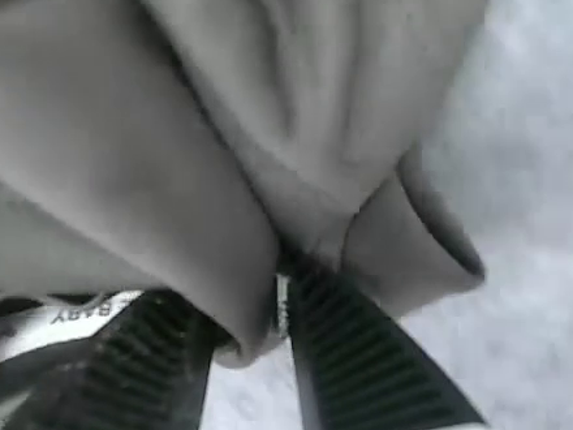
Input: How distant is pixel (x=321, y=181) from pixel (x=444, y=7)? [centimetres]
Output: 4.0 centimetres
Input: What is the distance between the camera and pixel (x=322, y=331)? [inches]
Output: 4.2 inches
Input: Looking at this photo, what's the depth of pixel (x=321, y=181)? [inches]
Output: 4.6 inches
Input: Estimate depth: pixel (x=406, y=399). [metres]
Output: 0.090 metres
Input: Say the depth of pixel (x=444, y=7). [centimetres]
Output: 10.3 centimetres
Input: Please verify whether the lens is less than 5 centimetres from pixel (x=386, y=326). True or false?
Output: False
